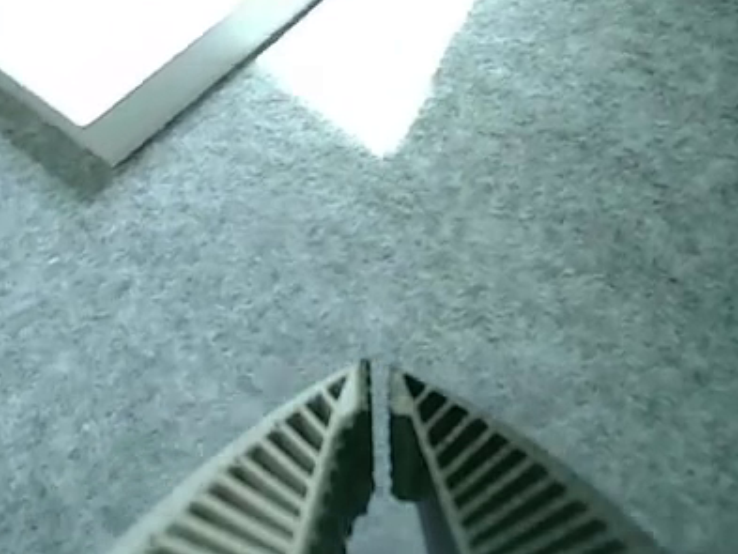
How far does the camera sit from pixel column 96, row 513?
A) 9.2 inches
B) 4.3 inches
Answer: A
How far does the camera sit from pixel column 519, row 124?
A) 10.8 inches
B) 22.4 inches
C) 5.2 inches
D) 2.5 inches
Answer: A
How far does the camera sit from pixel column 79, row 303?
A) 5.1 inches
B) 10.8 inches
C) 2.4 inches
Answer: B
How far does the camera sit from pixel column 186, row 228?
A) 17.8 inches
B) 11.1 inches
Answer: B
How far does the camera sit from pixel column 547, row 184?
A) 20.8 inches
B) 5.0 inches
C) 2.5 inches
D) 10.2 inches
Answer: D
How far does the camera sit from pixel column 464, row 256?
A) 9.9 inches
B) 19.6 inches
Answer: A
